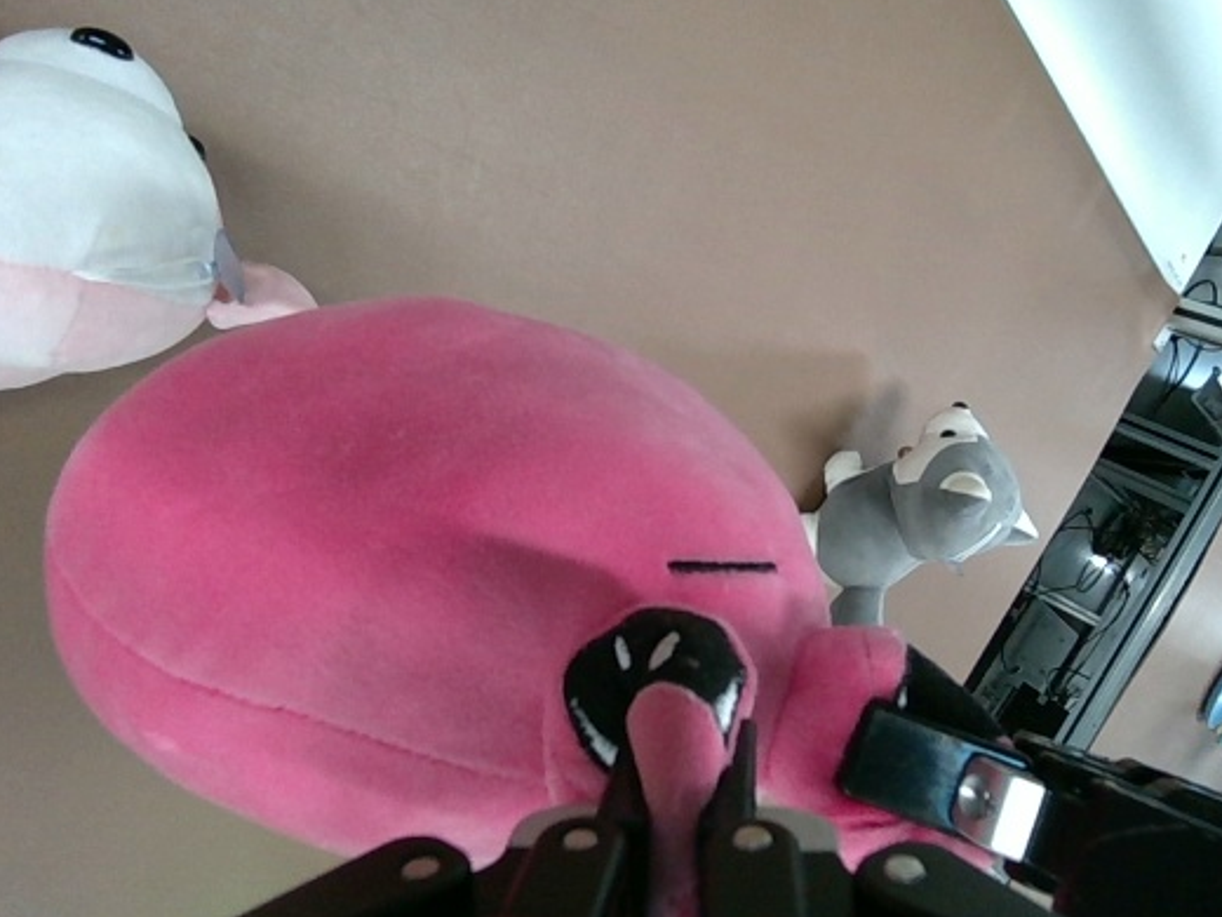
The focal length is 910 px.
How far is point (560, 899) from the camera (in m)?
0.104
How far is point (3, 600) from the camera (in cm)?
43.2
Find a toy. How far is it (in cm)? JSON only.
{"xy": [410, 546], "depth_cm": 17.0}
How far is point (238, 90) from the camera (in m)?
0.419
